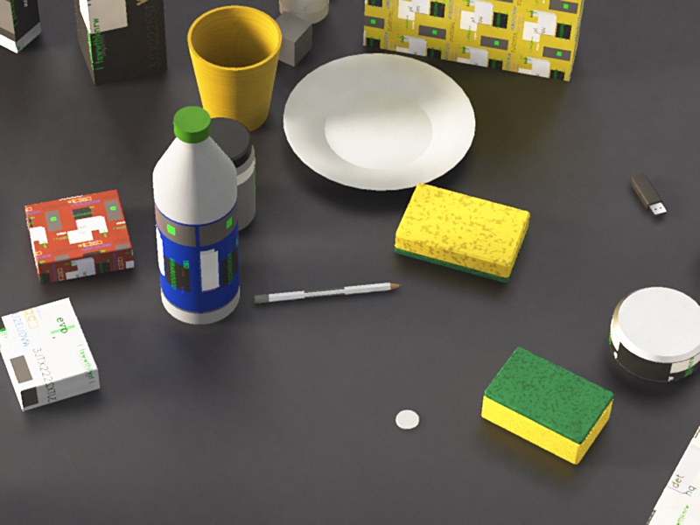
**what depth is the cup seen at (235, 48) at**
Roughly 6.3ft.

**what depth is the coin seen at (407, 420) at**
Roughly 5.6ft.

**what depth is the sponge seen at (547, 405) at**
Roughly 5.5ft.

**what depth is the spot at pixel (132, 510) at**
Roughly 5.4ft.

**what depth is the pencil seen at (325, 292) at**
Roughly 5.9ft.

**what depth is the spot at pixel (138, 156) at**
Roughly 6.3ft.

